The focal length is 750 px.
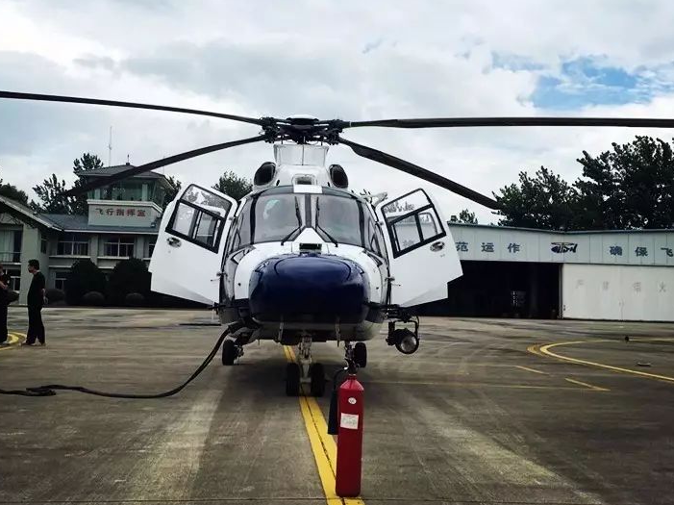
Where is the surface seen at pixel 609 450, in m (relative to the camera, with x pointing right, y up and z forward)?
(2.52, -1.84, 7.01)

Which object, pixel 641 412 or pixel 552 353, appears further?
pixel 552 353

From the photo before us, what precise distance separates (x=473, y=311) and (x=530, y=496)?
187 ft

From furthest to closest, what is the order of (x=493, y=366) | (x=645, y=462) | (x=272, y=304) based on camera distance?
(x=493, y=366), (x=272, y=304), (x=645, y=462)

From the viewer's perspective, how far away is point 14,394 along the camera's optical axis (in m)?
9.18

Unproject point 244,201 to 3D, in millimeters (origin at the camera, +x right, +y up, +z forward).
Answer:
(-1384, 765, 11179)

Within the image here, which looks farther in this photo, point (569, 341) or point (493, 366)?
point (569, 341)

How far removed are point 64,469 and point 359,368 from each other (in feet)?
25.4

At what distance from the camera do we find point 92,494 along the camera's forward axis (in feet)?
16.7

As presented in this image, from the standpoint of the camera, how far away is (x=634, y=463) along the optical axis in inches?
256

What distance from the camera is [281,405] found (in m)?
9.01

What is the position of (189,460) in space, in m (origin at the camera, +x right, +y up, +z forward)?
(-1.20, -1.70, 6.13)

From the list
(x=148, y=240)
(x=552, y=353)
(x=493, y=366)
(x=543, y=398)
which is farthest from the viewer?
(x=148, y=240)

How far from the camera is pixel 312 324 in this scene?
28.3 ft

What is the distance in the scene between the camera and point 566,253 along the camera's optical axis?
2021 inches

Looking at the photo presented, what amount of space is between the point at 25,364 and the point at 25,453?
7.02m

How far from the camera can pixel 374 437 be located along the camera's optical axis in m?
7.26

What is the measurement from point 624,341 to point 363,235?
756 inches

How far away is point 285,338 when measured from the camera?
9.48 meters

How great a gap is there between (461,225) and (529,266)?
8814 mm

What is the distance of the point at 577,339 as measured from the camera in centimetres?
2770

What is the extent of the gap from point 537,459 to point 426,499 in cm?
183

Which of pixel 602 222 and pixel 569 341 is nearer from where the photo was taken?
pixel 569 341
